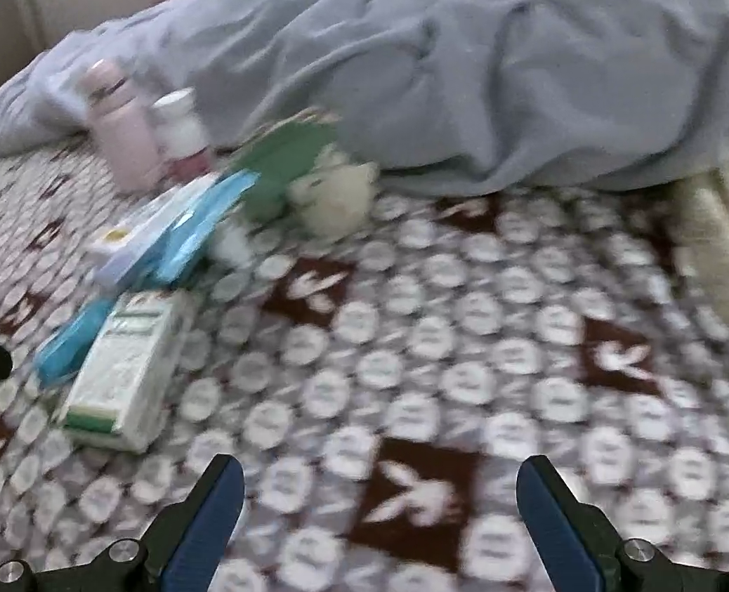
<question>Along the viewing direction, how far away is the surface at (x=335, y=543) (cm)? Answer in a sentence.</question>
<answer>From where the picture was taken, the surface at (x=335, y=543) is about 15.6 cm away.</answer>
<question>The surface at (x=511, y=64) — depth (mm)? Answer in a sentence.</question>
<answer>The z-distance from the camera to the surface at (x=511, y=64) is 256 mm.</answer>
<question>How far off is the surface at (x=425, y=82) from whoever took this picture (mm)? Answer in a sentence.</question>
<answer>From the viewpoint of this photo, the surface at (x=425, y=82) is 289 mm away.</answer>
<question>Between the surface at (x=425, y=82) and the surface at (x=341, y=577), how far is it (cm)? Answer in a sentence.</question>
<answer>The vector from the surface at (x=341, y=577) to the surface at (x=425, y=82) has a length of 30.8 cm.</answer>
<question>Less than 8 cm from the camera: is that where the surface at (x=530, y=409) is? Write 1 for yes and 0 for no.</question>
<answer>0</answer>
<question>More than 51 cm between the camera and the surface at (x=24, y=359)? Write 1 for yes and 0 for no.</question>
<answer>0</answer>
